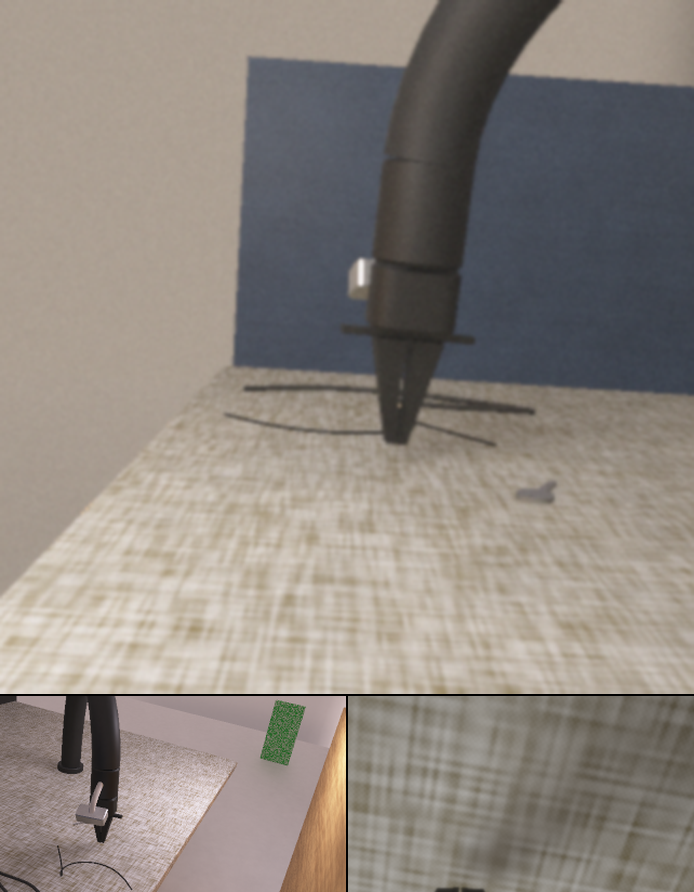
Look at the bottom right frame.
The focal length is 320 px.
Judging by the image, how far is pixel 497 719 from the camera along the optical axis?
0.371ft

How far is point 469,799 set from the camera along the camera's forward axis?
0.119 meters

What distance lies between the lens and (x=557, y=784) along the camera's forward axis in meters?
0.122

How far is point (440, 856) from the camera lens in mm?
124

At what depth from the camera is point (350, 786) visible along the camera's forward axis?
0.112 meters

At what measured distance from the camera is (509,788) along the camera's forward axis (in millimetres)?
120

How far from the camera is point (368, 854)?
0.120 meters
